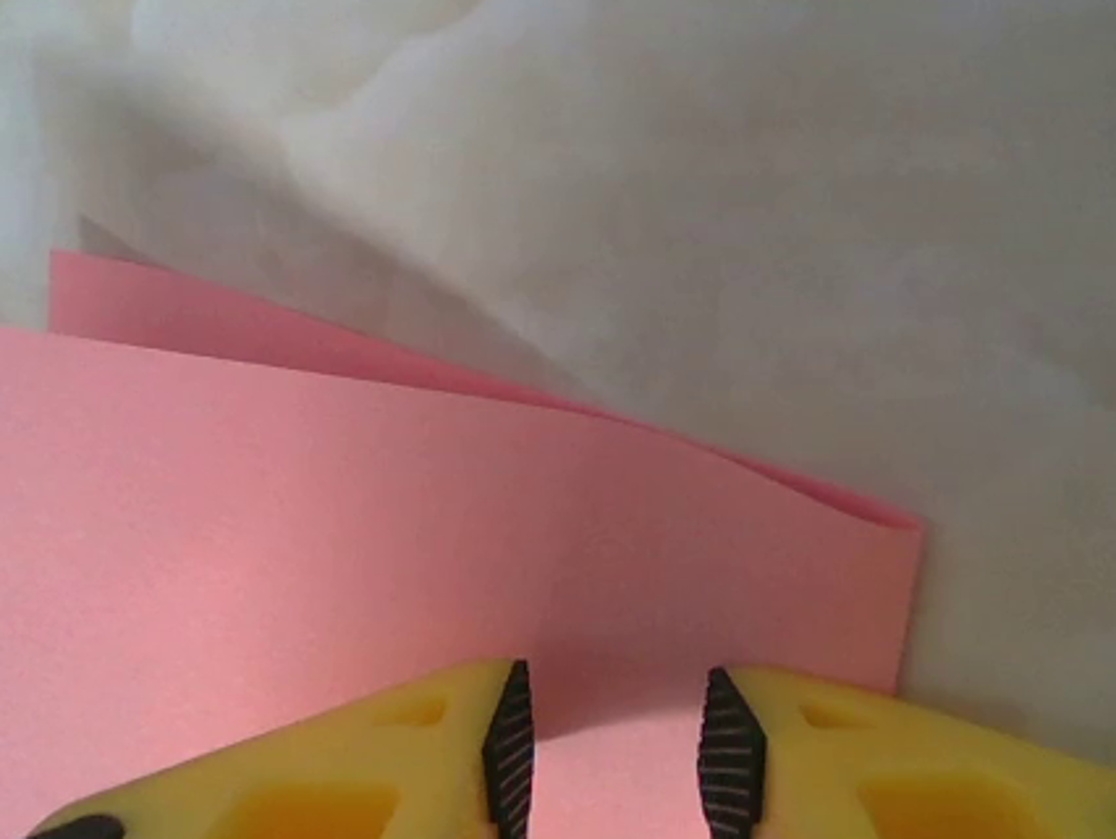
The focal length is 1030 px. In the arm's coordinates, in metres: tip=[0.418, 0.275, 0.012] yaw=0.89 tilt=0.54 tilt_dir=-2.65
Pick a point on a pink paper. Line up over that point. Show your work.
Pink paper: pixel (108, 300)
Going straight down, the gripper lands at: (634, 703)
Error right in the picture: about -0.067 m
Error up in the picture: about 0.031 m
Picture right, in the arm's axes = (cos(yaw), sin(yaw)) = (cos(0.89), sin(0.89)) = (0.629, 0.777)
Picture up, in the arm's axes = (-sin(yaw), cos(yaw)) = (-0.777, 0.629)
Move = error right * picture right + error up * picture up = -0.067 * (0.629, 0.777) + 0.031 * (-0.777, 0.629) = (-0.066, -0.033) m
New position = tip + move = (0.418, 0.275) + (-0.066, -0.033) = (0.352, 0.242) m
Length of the move = sqrt((-0.066)^2 + (-0.033)^2) = 0.074 m
Lined up before the move (within 0.02 m)? 0.074 >= 0.02, so no
